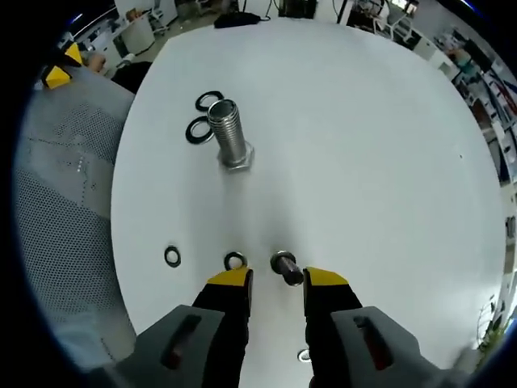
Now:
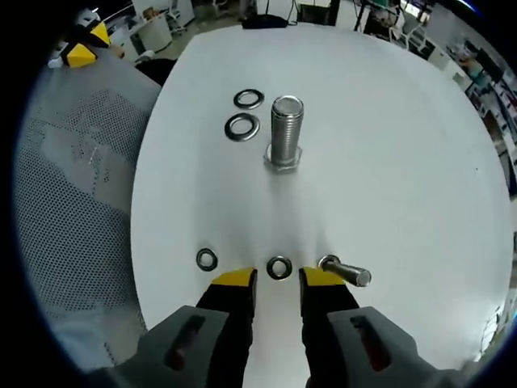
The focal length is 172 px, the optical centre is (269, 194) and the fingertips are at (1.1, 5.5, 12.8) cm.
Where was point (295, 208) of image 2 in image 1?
[249, 206]
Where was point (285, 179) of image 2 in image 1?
[237, 178]
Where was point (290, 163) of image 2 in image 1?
[240, 163]
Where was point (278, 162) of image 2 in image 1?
[229, 162]
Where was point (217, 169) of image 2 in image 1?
[178, 173]
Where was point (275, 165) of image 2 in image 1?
[227, 165]
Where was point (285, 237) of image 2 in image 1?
[241, 234]
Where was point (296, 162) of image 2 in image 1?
[248, 161]
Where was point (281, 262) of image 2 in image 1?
[237, 258]
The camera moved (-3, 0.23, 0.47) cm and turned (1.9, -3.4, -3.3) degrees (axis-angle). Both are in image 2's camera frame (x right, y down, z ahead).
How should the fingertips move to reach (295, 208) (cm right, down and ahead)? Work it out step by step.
Match in image 1: (249, 206)
Lens distortion: small
Corrected for the turn = (249, 206) rotated by (-1.9, 3.4, 3.3) degrees = (258, 211)
Disparity in x = 258 - 295 = -37 px
Pixels from centre = 258 - 269 = -11 px
Depth = (focal length · move right - pixels from centre · move ahead) / disparity = (172 · (-3) - (-11) · 0.47) / (-37) = (-516 - (-5.17)) / (-37) = -510.83 / (-37) = 13.8 cm
Right of the camera = (x - centre x) · depth / focal length = (295 - 269) · 13.8 / 172 = 2.1 cm
Down from the camera = (y - centre y) · depth / focal length = (208 - 194) · 13.8 / 172 = 1.1 cm
Offset = (right, down, depth) - fingertips = (2.1, 1.1, 13.8) - (1.1, 5.5, 12.8) = (1.0, -4.4, 1.0) cm
Is that point where the fingertips would close? no
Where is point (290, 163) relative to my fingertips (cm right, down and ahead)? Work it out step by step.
Match in image 1: (240, 163)
Lens distortion: small
Corrected for the turn = (240, 163) rotated by (-1.9, 3.4, 3.3) degrees = (252, 168)
Disparity in x = 252 - 290 = -38 px
Pixels from centre = 252 - 269 = -17 px
Depth = (focal length · move right - pixels from centre · move ahead) / disparity = (172 · (-3) - (-17) · 0.47) / (-38) = (-516 - (-7.99)) / (-38) = -508.01 / (-38) = 13.4 cm
Right of the camera = (x - centre x) · depth / focal length = (290 - 269) · 13.4 / 172 = 1.6 cm
Down from the camera = (y - centre y) · depth / focal length = (163 - 194) · 13.4 / 172 = -2.4 cm
Offset = (right, down, depth) - fingertips = (1.6, -2.4, 13.4) - (1.1, 5.5, 12.8) = (0.5, -7.9, 0.6) cm
Is that point where the fingertips would close? no
